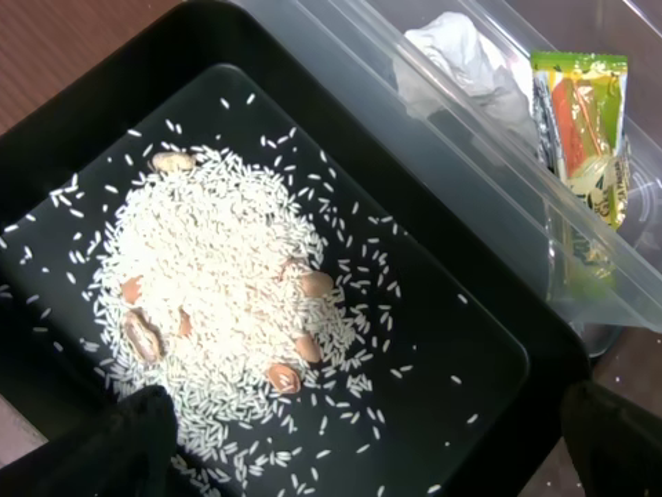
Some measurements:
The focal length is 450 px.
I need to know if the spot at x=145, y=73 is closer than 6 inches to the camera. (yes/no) No.
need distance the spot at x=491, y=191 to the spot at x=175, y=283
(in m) 0.158 meters.
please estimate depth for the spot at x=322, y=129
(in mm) 240 millimeters.
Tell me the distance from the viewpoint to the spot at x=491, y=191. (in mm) 187 millimeters.
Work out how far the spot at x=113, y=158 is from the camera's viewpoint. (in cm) 24.0 centimeters.
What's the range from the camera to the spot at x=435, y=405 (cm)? 23.3 centimeters.
